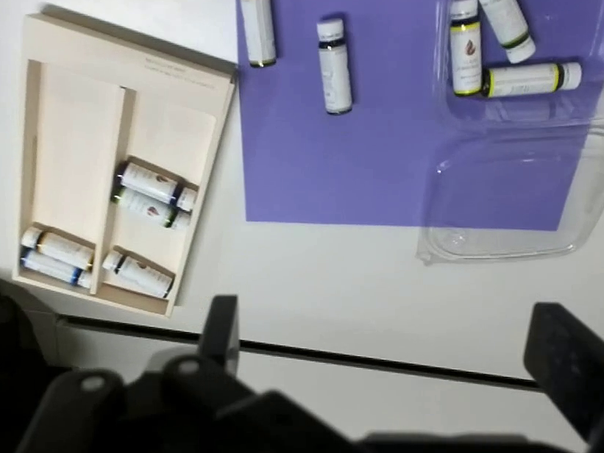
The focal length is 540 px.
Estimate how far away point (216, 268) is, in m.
0.610
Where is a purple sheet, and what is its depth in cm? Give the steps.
Location: (338, 168)
Endpoints: (241, 110), (593, 110)
Span in pixels = 593 - 241 = 352 px
Real span ~ 32.4 cm
Depth = focal length * real span / span in pixels = 540 * 32.4 / 352 = 49.7 cm
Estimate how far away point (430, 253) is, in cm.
58.6
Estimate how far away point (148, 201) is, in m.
0.545
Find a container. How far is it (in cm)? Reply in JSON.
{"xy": [528, 162], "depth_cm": 52.4}
